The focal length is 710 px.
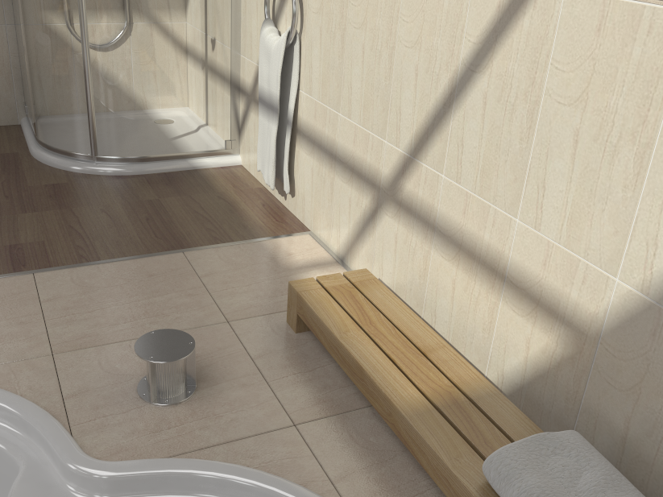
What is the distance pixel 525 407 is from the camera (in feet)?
5.68

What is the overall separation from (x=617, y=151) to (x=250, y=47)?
200 cm

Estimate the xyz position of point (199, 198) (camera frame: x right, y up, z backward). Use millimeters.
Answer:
(-550, 208, -2960)

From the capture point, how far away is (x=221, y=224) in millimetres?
2743

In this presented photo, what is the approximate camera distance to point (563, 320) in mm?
1576

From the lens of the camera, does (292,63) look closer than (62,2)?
Yes

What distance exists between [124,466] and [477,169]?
108 cm

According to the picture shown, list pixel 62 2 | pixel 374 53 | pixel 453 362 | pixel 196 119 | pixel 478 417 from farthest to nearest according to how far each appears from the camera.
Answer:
pixel 196 119 > pixel 62 2 > pixel 374 53 > pixel 453 362 > pixel 478 417

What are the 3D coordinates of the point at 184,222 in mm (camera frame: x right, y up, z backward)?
(-564, 99, -2734)

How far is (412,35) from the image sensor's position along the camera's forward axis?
1949 millimetres

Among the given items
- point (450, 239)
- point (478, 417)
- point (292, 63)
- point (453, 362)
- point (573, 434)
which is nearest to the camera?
point (573, 434)

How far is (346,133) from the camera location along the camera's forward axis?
237 centimetres

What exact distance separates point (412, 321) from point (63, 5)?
1997 mm

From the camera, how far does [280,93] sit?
2.76 meters

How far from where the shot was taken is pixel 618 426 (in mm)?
1475

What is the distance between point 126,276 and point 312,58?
0.99 metres

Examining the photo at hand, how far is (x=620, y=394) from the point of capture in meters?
1.46

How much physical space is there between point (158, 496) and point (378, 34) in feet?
4.58

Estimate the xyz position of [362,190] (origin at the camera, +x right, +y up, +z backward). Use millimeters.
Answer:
(101, 187, -2320)

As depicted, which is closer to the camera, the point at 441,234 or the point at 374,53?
the point at 441,234

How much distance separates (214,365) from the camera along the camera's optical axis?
6.29 feet

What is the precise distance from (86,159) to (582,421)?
2.40m

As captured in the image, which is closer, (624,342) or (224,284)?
(624,342)
